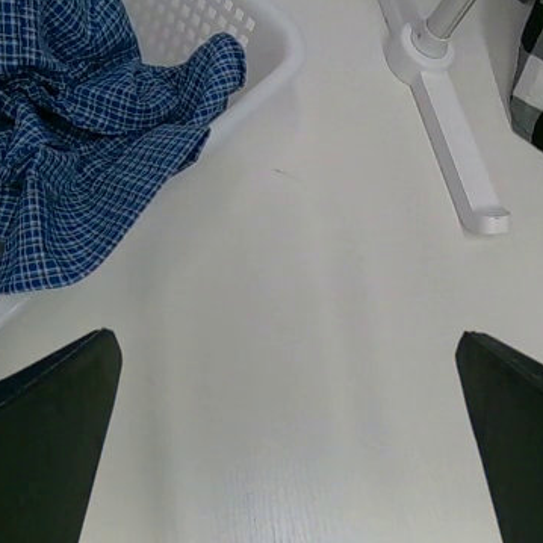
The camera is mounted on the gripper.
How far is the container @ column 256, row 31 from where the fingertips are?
30.9cm

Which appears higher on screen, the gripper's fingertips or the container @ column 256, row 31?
the container @ column 256, row 31

